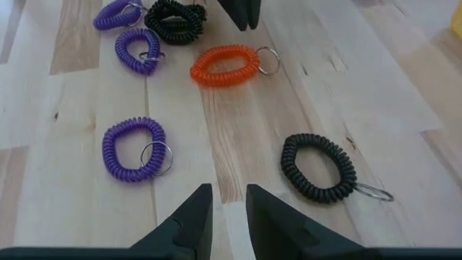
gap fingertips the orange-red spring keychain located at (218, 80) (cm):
13
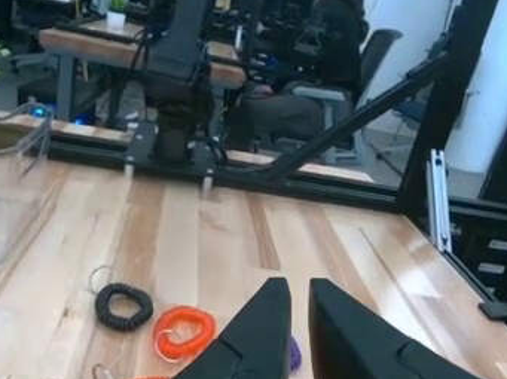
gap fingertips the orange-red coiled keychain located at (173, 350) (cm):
26
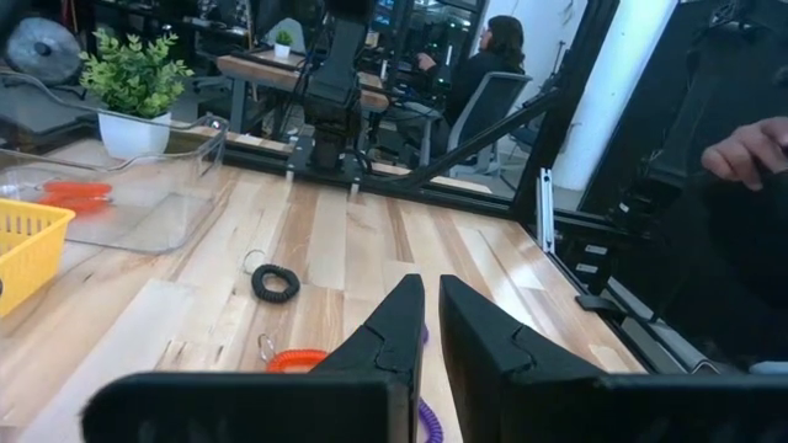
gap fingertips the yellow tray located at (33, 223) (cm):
36
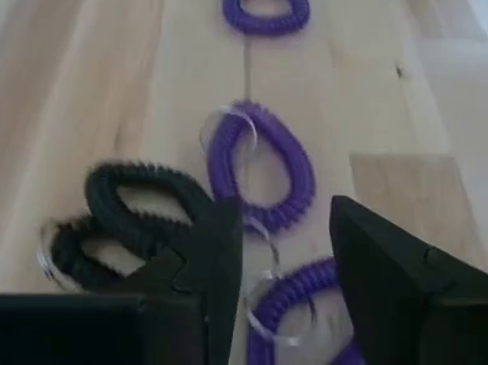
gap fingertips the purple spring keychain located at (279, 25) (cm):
12
